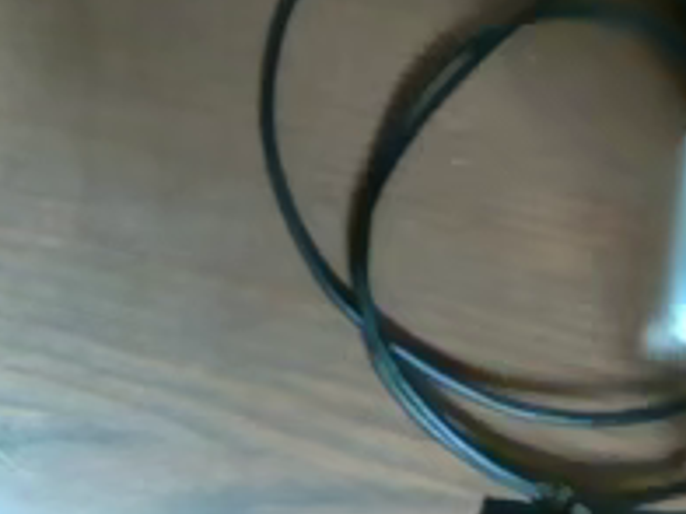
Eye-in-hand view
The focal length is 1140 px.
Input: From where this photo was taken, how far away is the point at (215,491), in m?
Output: 0.349 metres.
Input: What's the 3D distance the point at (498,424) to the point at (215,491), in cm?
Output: 8.8 centimetres.
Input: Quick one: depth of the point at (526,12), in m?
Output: 0.376 metres.
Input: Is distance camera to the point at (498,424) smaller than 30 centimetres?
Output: No.
